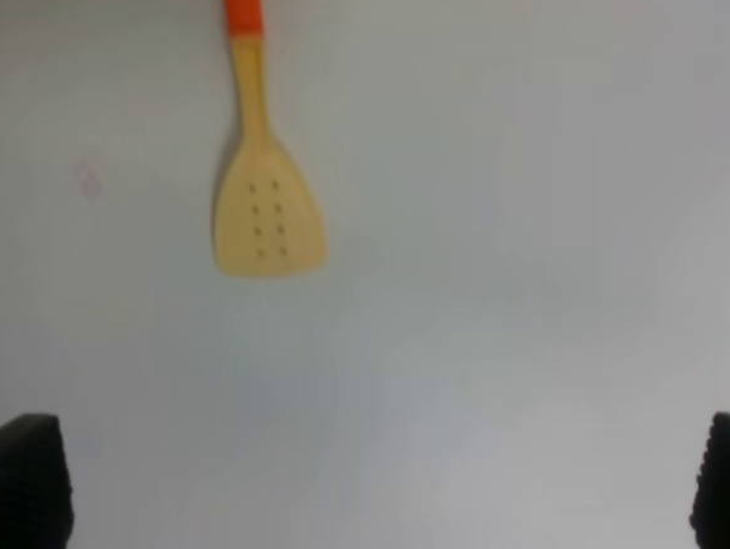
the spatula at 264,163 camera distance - 0.32 m.
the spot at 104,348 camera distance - 0.34 m.
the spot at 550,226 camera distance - 0.34 m.
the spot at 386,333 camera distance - 0.35 m.
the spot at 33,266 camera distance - 0.33 m.
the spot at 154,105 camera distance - 0.32 m.
